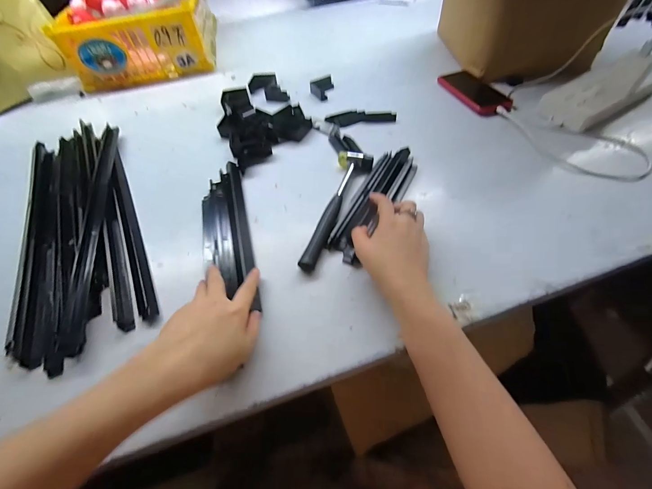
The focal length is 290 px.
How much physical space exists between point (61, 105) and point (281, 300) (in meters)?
0.844

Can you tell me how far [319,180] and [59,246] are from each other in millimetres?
404

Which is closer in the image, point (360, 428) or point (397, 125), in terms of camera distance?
point (360, 428)

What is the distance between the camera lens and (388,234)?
34.3cm

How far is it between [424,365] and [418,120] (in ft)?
1.587

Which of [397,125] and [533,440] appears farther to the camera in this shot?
[397,125]

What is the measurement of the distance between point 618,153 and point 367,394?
56.4 cm

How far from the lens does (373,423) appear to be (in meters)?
0.416

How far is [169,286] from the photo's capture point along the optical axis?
38.2 centimetres

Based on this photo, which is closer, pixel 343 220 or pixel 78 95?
pixel 343 220

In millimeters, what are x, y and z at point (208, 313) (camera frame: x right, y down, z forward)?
(-116, 68, 282)

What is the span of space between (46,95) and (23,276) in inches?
25.99

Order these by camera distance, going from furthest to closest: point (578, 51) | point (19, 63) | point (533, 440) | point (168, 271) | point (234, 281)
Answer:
point (19, 63) > point (578, 51) > point (168, 271) > point (234, 281) > point (533, 440)

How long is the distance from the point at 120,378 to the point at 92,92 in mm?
897

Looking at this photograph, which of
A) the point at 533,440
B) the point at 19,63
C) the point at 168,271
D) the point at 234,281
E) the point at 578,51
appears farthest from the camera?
the point at 19,63

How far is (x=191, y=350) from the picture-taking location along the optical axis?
24.5 cm

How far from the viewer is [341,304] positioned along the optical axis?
35.3 centimetres

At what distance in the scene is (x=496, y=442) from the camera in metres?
0.258

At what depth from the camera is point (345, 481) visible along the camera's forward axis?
42.3 cm

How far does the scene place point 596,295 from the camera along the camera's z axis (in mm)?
731

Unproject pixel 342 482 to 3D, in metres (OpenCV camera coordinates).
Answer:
(0.024, 0.351, 0.422)

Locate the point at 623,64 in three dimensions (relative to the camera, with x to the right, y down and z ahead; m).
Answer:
(0.525, -0.317, 0.504)

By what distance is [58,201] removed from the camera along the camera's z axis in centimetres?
48.2
